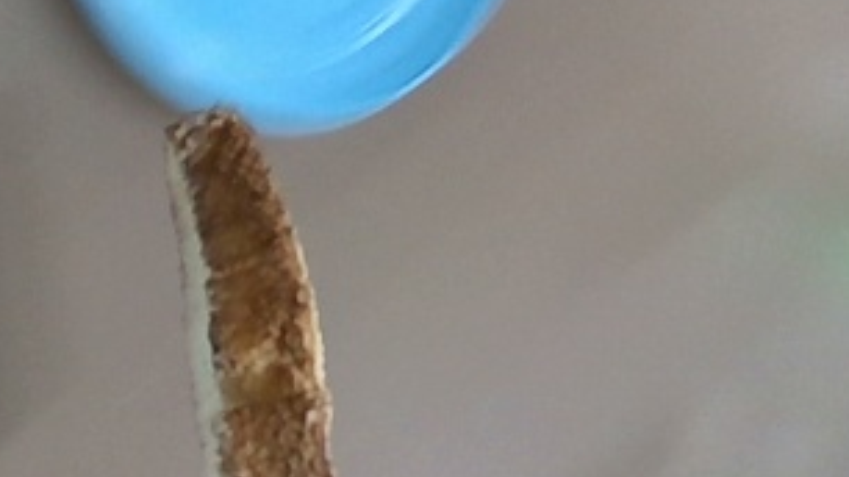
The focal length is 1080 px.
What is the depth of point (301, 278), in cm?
14.4
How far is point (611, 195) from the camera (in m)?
0.564
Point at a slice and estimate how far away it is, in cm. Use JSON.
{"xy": [253, 314], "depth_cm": 14.0}
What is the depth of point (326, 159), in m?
0.444
